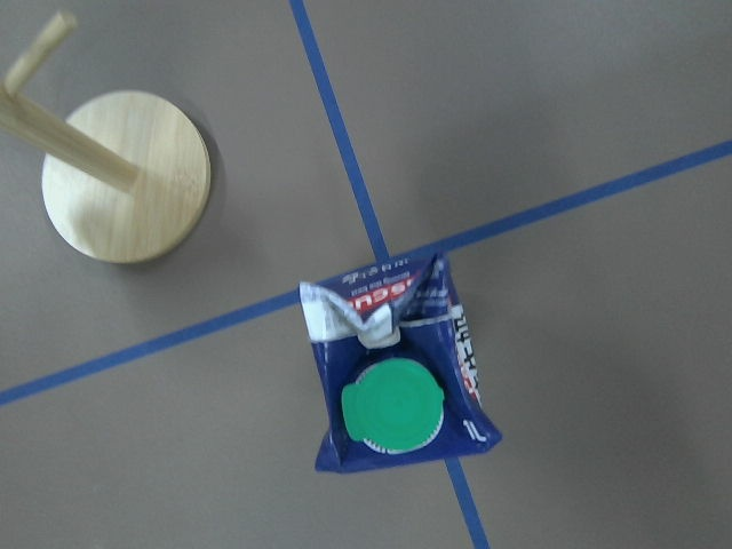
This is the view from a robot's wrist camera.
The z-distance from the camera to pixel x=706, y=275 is 36.6 cm.
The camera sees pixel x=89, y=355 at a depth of 39.5 cm.
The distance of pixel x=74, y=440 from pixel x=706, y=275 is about 46.6 cm.
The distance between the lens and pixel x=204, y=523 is 37.7 cm.
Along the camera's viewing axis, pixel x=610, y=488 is 35.8 cm out.
